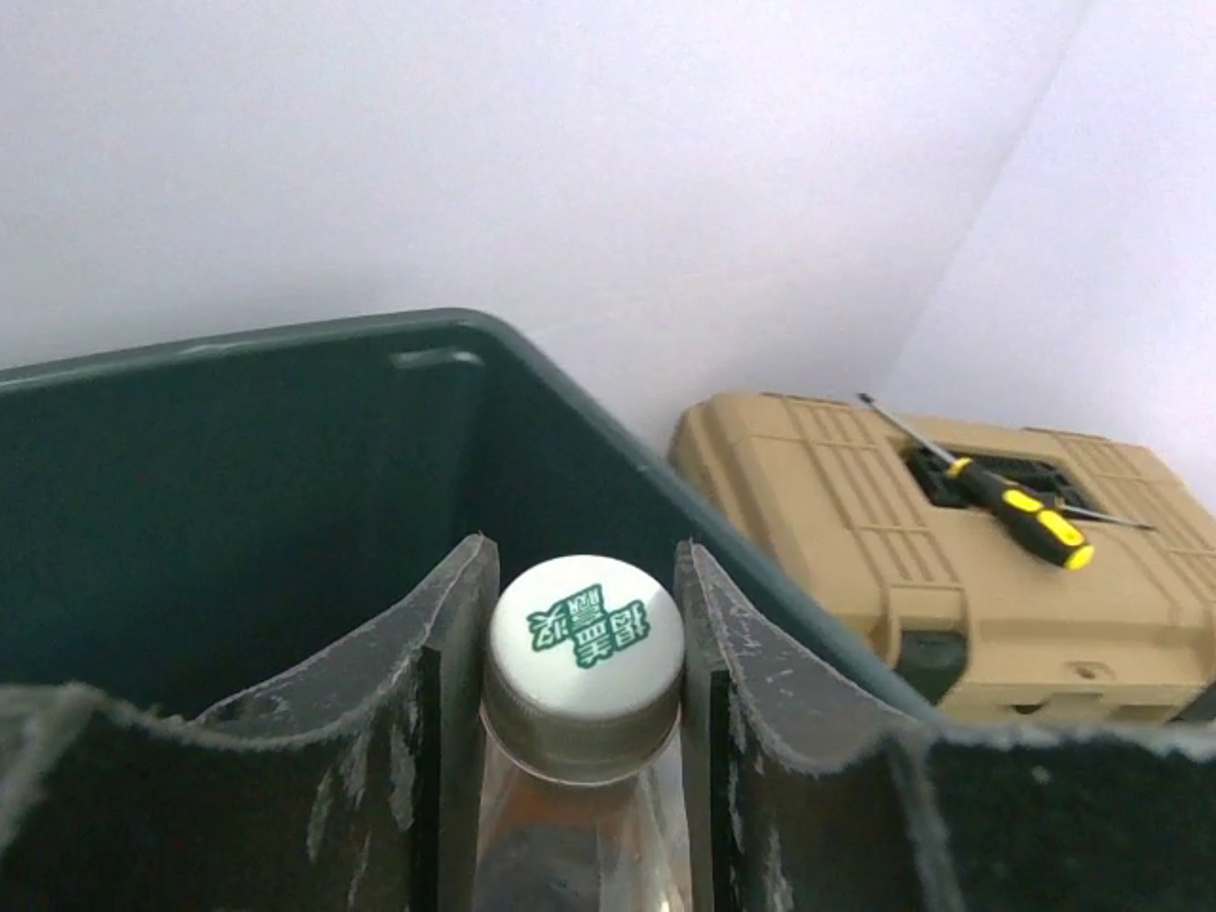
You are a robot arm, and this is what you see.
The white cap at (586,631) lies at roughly 11.2 centimeters from the camera.
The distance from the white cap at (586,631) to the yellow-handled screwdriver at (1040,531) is 49.9 centimeters.
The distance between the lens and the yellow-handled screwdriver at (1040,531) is 52.9 centimeters.
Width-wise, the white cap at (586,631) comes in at 2.5 centimeters.
